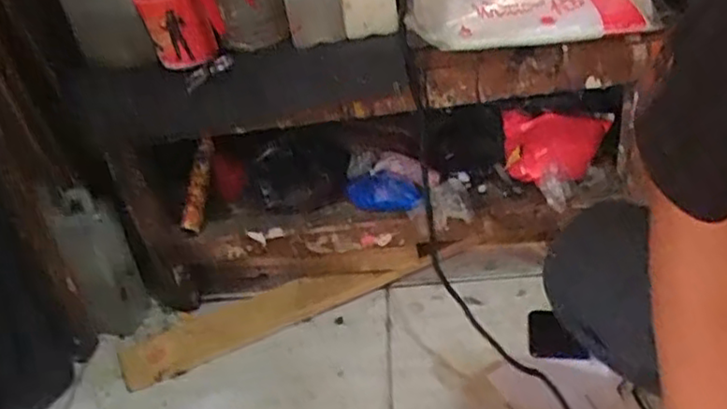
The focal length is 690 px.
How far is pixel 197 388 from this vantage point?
2.720ft

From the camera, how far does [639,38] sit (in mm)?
678

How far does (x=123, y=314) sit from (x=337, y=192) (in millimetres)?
344

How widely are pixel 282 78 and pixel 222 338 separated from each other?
0.346 meters

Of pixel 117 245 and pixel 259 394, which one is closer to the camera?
pixel 259 394

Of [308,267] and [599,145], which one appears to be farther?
[308,267]

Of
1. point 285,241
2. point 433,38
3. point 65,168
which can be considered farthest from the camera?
point 285,241

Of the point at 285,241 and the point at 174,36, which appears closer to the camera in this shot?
the point at 174,36

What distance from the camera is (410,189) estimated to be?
82.9cm

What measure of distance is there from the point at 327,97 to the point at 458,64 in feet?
0.520

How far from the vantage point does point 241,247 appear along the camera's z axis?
2.825ft

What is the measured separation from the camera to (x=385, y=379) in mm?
825

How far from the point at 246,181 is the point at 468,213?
0.875 feet

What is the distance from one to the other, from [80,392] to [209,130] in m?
0.360

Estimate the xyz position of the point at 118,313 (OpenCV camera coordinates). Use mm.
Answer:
(-332, 147, 943)

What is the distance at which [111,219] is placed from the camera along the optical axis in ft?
2.823

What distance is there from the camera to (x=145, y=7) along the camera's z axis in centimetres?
70.4

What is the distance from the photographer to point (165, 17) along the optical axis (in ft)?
2.364

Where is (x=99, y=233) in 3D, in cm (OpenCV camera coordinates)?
(-32.9, 3.6, 86.8)

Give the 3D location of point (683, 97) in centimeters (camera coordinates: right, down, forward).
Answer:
(34.0, -11.3, 71.9)

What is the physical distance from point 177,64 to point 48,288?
35.3 centimetres

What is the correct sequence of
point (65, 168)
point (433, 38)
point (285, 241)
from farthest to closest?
point (285, 241) > point (65, 168) > point (433, 38)

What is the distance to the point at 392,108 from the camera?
0.721 m
